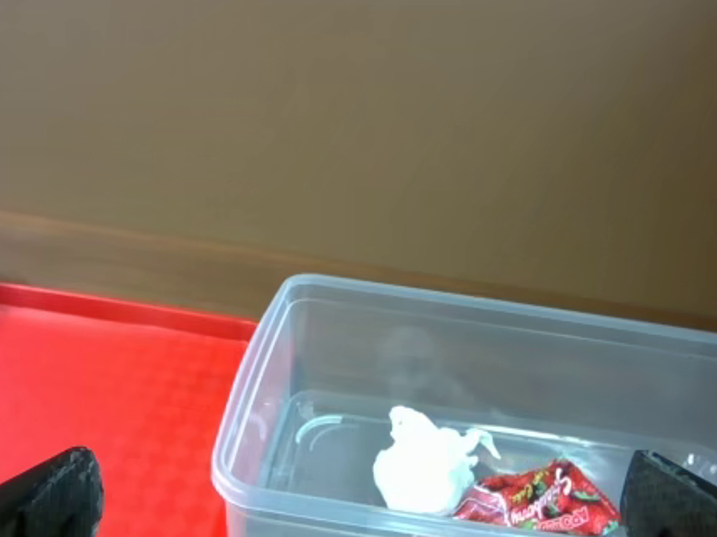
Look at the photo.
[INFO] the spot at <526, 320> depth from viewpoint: 33.9 cm
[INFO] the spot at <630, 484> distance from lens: 9.2 cm
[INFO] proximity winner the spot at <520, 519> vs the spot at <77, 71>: the spot at <520, 519>
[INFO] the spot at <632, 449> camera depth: 36.5 cm
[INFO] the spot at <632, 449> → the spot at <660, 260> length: 29.9 cm
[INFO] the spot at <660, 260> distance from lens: 59.1 cm
